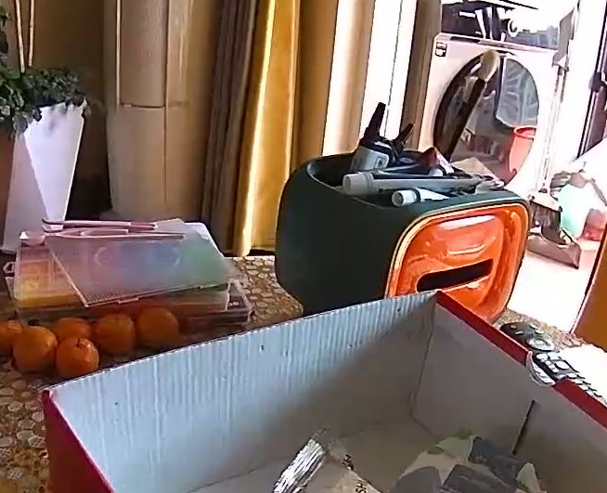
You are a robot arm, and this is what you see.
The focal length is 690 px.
<question>Find the depth of the spot at (x=439, y=12). Report lengths in centimeters.</question>
<answer>179.4</answer>
<question>Find the depth of the spot at (x=161, y=317). Report lengths in centimeters.</question>
<answer>56.6</answer>
<question>Find the depth of the spot at (x=174, y=435). Report lengths in centimeters.</question>
<answer>38.8</answer>
